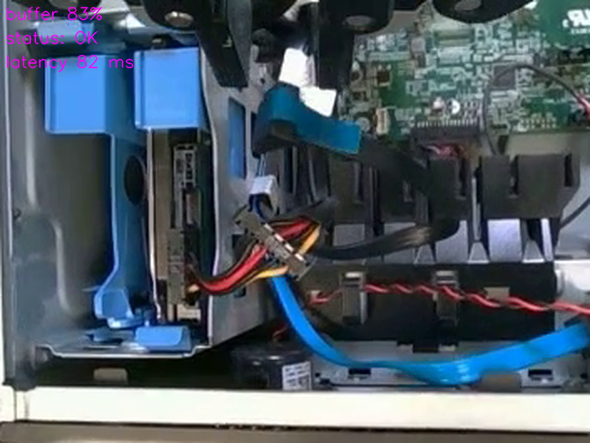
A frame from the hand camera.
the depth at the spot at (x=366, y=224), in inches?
10.4
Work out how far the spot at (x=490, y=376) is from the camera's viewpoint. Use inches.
7.3
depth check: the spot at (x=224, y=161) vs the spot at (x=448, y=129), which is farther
spot at (x=448, y=129)
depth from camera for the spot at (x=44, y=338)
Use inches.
9.5
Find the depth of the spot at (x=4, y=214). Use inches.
8.7
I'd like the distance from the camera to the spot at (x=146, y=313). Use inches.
9.9
